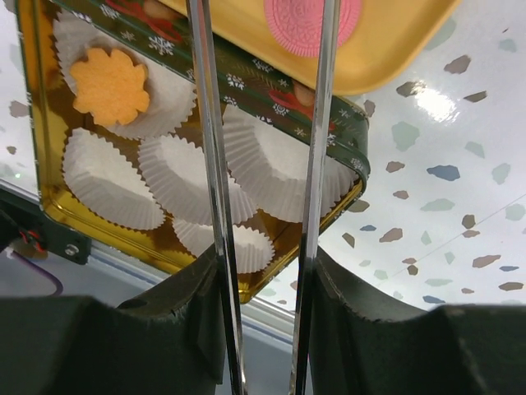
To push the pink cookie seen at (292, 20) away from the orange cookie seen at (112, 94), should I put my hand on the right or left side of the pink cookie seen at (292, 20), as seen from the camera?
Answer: left
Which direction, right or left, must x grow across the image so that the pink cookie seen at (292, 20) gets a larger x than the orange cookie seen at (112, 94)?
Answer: right
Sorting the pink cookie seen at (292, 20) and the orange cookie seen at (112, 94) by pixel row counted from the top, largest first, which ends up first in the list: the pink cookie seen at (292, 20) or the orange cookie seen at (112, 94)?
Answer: the orange cookie
